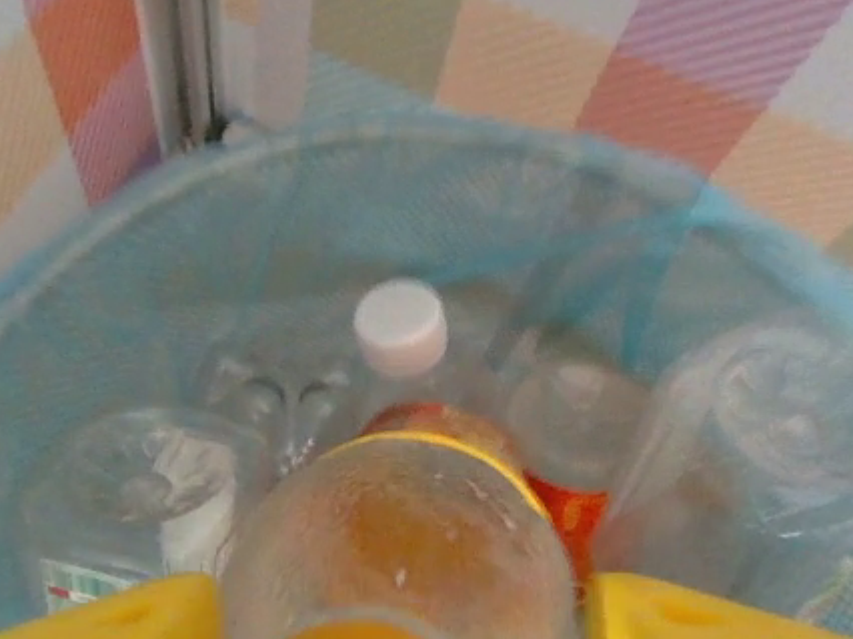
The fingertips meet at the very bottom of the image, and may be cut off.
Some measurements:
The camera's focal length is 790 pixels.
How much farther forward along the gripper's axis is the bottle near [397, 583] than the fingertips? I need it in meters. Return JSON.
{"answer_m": 0.014}
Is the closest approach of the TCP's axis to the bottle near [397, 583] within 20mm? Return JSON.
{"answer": true}
